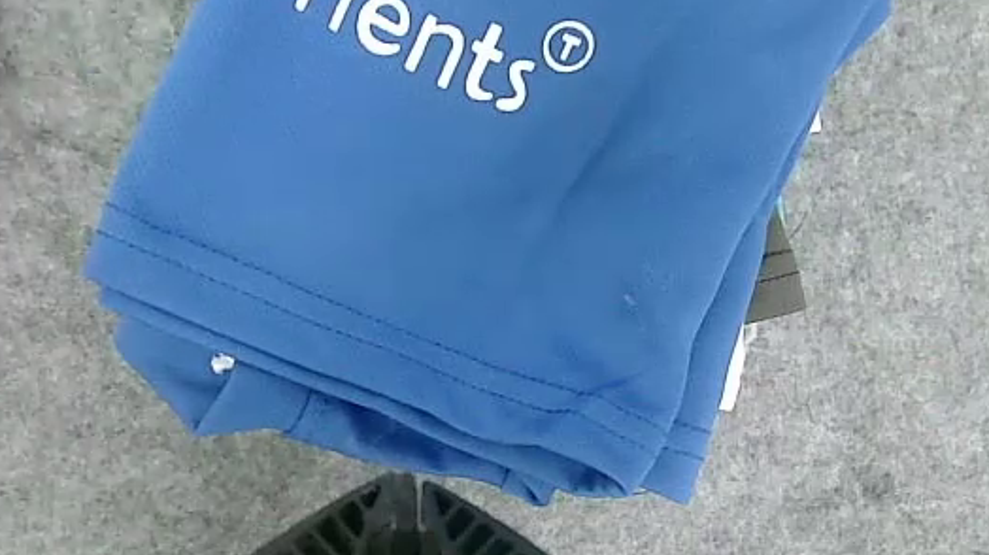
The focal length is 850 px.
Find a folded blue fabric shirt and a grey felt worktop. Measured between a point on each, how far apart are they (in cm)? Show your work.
Folded blue fabric shirt: pixel (493, 229), depth ≈ 20.7 cm
Grey felt worktop: pixel (967, 397), depth ≈ 32.6 cm
Offset in the image plane ≈ 18.9 cm
Depth offset = 32.6 - 20.7 = 11.9 cm
Total distance = sqrt(offset in the image plane^2 + depth offset^2) = sqrt(18.9^2 + 11.9^2) = 22.3 cm
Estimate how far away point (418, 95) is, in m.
0.20
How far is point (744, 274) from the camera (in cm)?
21.5
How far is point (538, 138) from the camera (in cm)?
20.8
